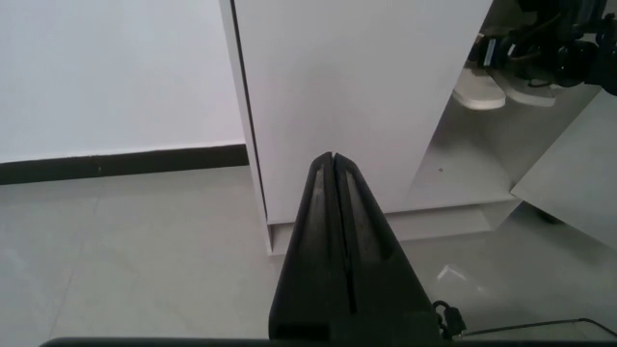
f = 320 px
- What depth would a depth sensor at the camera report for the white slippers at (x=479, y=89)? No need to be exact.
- About 37 cm.
